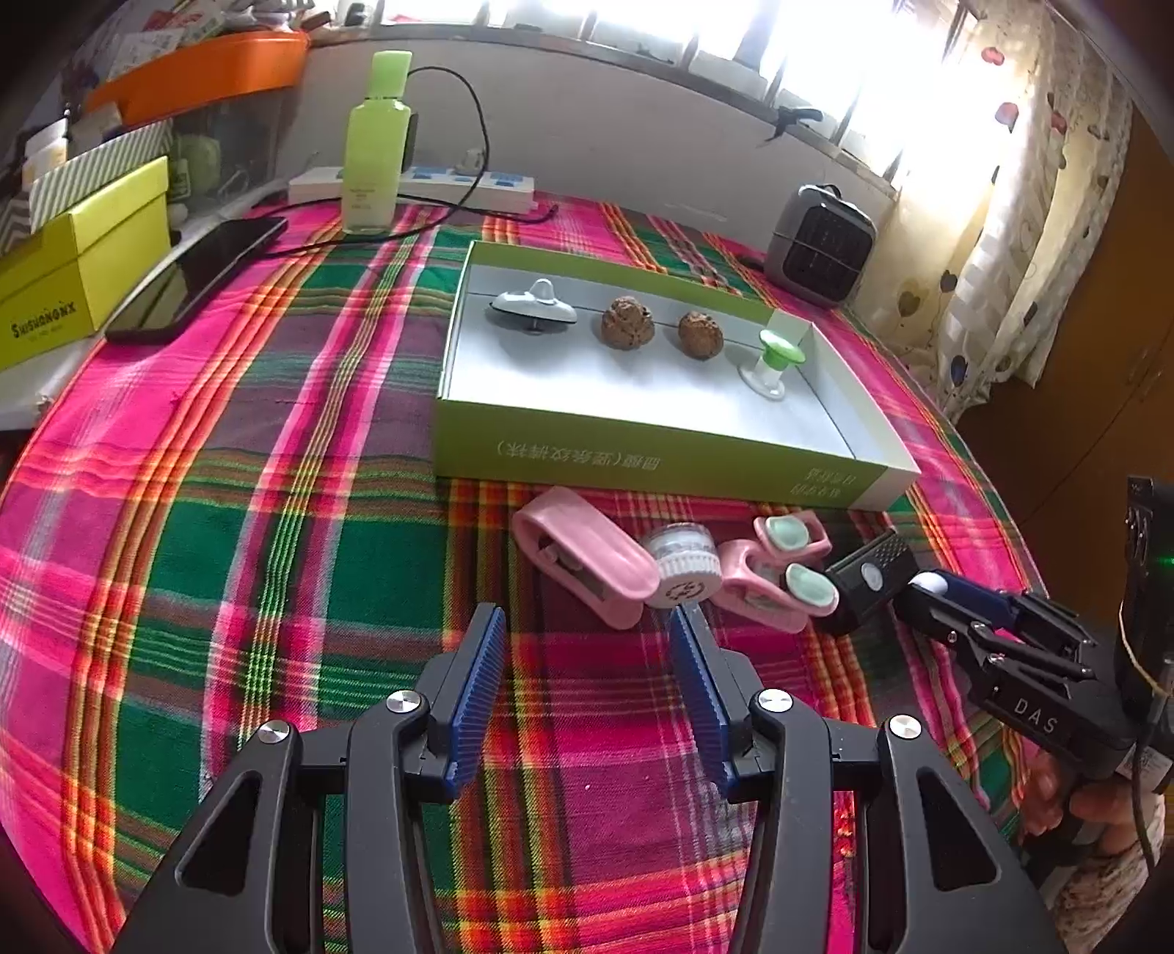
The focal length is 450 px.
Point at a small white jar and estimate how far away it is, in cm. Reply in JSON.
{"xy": [685, 564], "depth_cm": 13.2}
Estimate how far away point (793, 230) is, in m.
0.39
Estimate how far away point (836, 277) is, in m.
0.41
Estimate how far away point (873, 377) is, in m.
0.36
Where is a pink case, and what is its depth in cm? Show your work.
Pixel: (580, 558)
Endpoints: (526, 505), (644, 601)
Size in pixels = √((644 - 526)² + (601 - 505)²) = 152 px
True size ≈ 4.5 cm
Distance from the camera = focal length × true size / size in pixels = 450 × 4.5 / 152 = 13.3 cm
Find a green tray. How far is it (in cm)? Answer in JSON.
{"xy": [661, 450], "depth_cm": 15.8}
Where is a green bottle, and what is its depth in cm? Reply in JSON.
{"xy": [374, 146], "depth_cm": 22.6}
